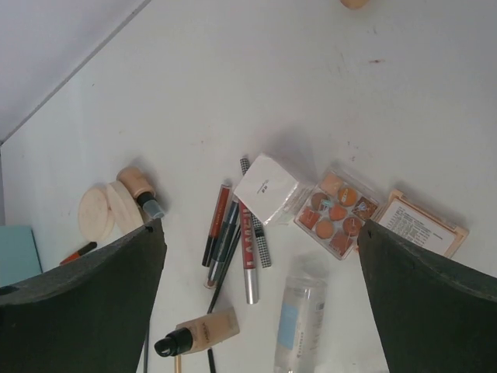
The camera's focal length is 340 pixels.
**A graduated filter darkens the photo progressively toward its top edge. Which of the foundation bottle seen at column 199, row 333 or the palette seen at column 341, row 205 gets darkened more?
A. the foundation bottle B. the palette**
B

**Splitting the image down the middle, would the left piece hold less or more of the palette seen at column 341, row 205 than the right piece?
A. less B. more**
A

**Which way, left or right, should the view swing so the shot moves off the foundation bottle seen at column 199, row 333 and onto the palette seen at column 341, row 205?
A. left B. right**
B

